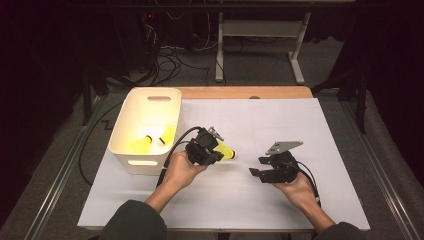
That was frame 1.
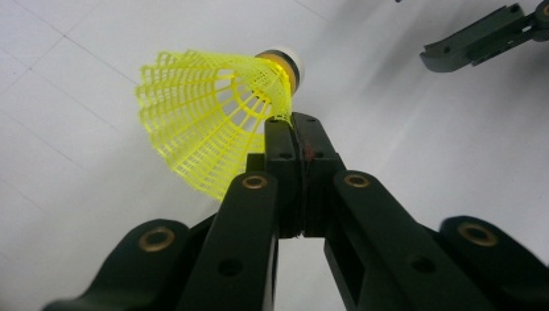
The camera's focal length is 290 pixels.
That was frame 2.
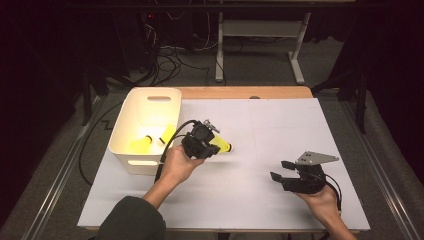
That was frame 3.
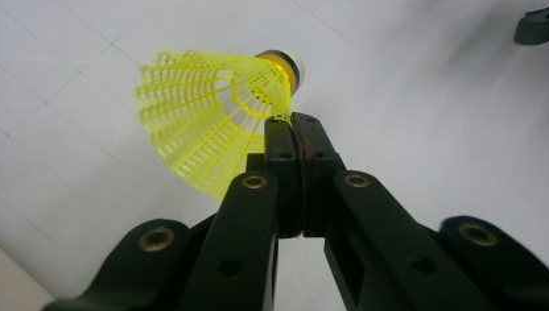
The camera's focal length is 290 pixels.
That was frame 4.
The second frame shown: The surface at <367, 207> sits 67 millimeters from the camera.
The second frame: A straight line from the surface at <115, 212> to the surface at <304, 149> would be 130 millimeters long.
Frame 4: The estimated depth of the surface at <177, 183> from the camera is 189 millimeters.
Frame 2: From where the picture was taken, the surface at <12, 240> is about 158 millimeters away.
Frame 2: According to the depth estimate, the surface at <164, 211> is 169 millimeters from the camera.
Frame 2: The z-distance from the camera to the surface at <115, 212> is 166 millimeters.
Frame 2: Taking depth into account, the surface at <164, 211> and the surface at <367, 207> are 136 millimeters apart.
